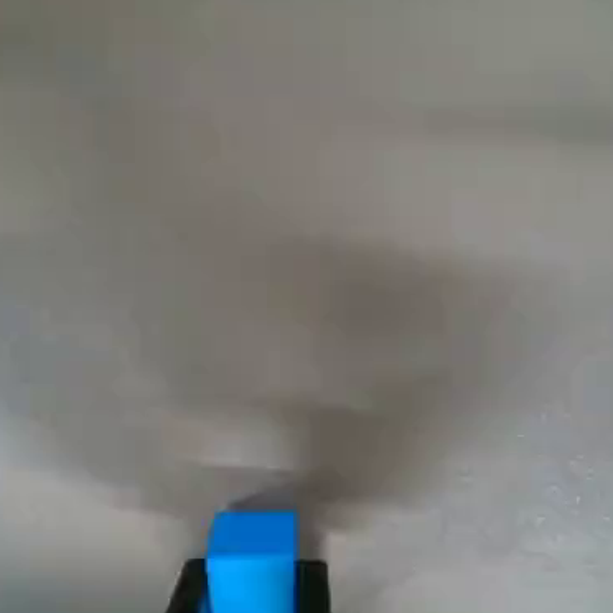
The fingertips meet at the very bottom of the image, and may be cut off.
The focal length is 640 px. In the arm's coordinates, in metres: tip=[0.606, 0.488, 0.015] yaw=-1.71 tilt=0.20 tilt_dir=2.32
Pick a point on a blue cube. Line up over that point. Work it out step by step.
Blue cube: at (252, 584)
Spot straight below the gripper: (260, 587)
Offset right in the image ≈ 0.001 m
Offset up in the image ≈ 0.012 m
Image right, in the arm's axes = (cos(yaw), sin(yaw)) = (cos(-1.71), sin(-1.71)) = (-0.139, -0.990)
Image up, in the arm's axes = (-sin(yaw), cos(yaw)) = (0.990, -0.139)
Move = offset right × image right + offset up × image up = 0.001 × (-0.139, -0.990) + 0.012 × (0.990, -0.139) = (0.012, -0.003) m
New position = tip + move = (0.606, 0.488) + (0.012, -0.003) = (0.618, 0.485) m
Distance to move = √(0.012² + (-0.003)²) = 0.012 m
Lined up to begin with (within 0.02 m)? 0.012 < 0.02, so yes
